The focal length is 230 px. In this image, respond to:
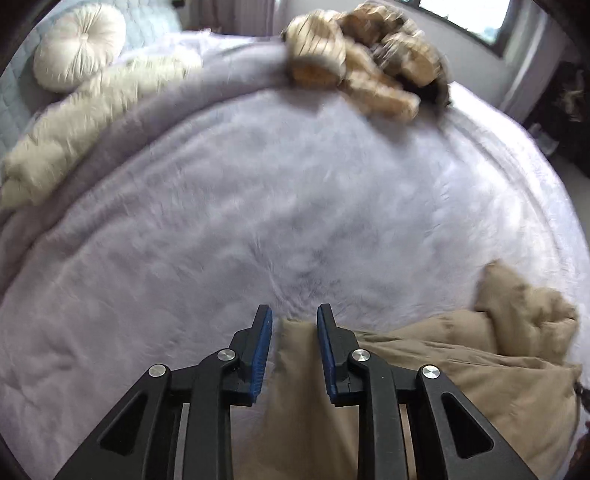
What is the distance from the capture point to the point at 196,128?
1.039ft

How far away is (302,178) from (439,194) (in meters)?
0.200

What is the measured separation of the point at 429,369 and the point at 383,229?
0.654 ft

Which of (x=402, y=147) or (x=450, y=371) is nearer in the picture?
(x=450, y=371)

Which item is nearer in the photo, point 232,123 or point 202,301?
point 202,301

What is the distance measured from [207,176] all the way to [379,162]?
23.5 centimetres

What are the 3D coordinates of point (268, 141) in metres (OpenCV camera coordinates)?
(-0.038, -0.144, 0.316)

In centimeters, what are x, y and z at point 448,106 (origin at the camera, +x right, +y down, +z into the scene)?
(43.7, -38.7, 47.2)

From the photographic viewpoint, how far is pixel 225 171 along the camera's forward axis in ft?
0.915

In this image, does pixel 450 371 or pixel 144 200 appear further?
pixel 144 200

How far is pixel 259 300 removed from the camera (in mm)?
197

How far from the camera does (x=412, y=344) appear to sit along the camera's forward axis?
0.431 ft

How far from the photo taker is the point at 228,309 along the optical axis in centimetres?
19.2

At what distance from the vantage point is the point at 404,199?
0.886 ft

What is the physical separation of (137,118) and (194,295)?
29.2 centimetres

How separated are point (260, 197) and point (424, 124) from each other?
40.1 centimetres

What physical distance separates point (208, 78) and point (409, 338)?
462 millimetres

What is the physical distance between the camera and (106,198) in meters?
0.240

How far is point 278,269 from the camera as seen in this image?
0.697ft

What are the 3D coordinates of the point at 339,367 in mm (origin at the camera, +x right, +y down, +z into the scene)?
(15, 42, 67)

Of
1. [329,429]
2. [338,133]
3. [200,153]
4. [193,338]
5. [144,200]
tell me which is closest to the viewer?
[329,429]

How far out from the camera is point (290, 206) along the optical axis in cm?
25.2

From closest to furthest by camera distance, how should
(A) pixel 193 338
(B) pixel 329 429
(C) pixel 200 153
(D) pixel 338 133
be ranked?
1. (B) pixel 329 429
2. (A) pixel 193 338
3. (C) pixel 200 153
4. (D) pixel 338 133
